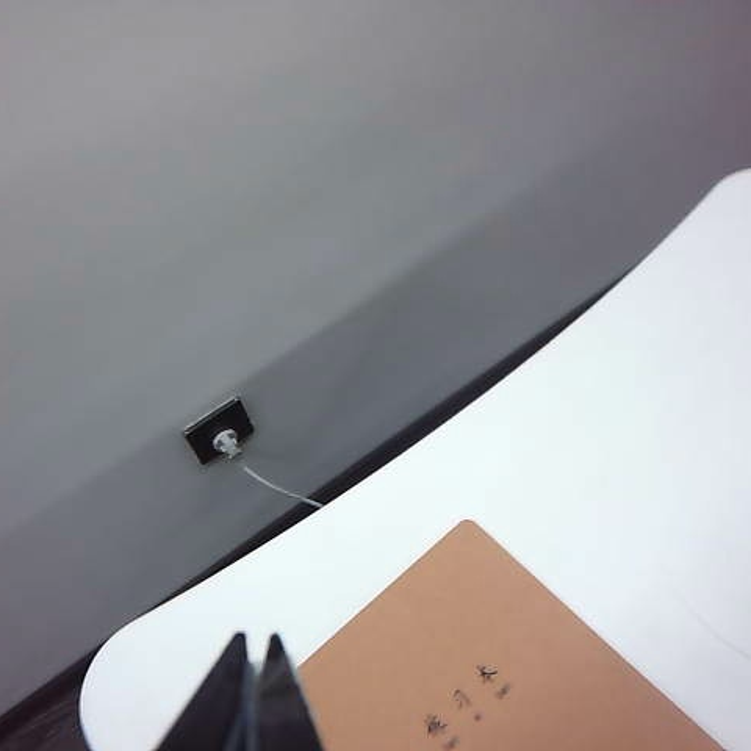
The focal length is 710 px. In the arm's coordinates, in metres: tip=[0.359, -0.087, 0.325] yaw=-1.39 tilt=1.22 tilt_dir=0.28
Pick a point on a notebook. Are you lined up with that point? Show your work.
Notebook: pixel (481, 667)
Where the gripper would land if it went straight down: below the image
Error right in the image ≈ 0.014 m
Error up in the image ≈ 0.115 m
Image right, in the arm's axes = (cos(yaw), sin(yaw)) = (cos(-1.39), sin(-1.39)) = (0.180, -0.984)
Image up, in the arm's axes = (-sin(yaw), cos(yaw)) = (0.984, 0.180)
Move = error right · image right + error up · image up = 0.014 · (0.180, -0.984) + 0.115 · (0.984, 0.180) = (0.116, 0.007) m
Goal = tip + move = (0.359, -0.087) + (0.116, 0.007) = (0.475, -0.080) m
Length of the move = √(0.116² + 0.007²) = 0.116 m
Lined up (within 0.02 m)? 0.116 ≥ 0.02, so no
